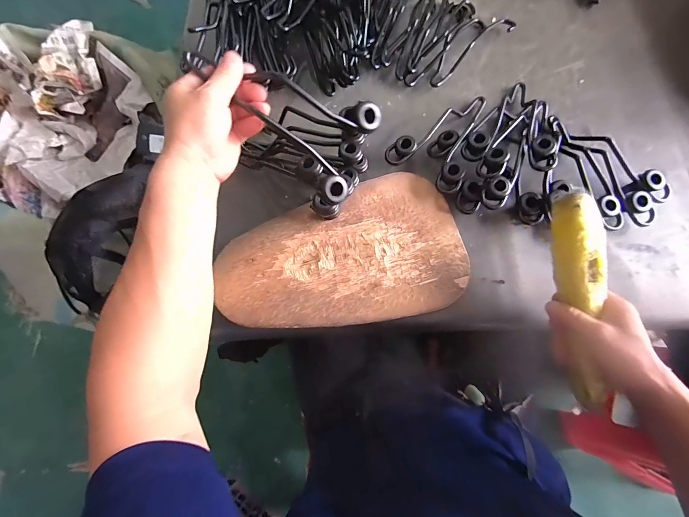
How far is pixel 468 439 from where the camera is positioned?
0.402m

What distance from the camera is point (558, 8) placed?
1.912ft

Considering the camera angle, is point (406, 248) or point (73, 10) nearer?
point (406, 248)

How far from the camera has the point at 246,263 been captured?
44.4cm

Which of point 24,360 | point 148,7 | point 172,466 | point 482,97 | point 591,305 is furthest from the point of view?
point 148,7

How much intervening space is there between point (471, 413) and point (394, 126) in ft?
1.545

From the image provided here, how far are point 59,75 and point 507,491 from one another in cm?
100.6

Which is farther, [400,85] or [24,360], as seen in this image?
[24,360]

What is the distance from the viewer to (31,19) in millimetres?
1693

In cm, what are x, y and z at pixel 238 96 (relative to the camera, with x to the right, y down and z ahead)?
(-10.6, -16.3, 31.3)

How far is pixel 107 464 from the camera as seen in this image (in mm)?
210

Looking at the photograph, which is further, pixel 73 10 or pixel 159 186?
pixel 73 10

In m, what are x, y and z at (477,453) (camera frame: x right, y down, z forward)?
(0.163, 0.238, 0.381)

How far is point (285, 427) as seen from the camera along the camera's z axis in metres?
1.082

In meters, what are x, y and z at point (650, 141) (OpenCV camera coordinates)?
(0.491, -0.189, 0.500)

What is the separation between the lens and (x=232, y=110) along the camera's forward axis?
0.321 meters

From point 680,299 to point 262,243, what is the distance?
0.587 m

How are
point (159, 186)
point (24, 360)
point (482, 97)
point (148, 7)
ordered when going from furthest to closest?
point (148, 7)
point (24, 360)
point (482, 97)
point (159, 186)

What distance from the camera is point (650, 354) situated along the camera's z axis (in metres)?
0.310

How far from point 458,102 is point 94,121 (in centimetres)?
79.0

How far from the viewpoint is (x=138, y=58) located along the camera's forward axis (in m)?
0.650

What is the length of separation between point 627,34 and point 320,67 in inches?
21.91

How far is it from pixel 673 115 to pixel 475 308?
47.7 centimetres
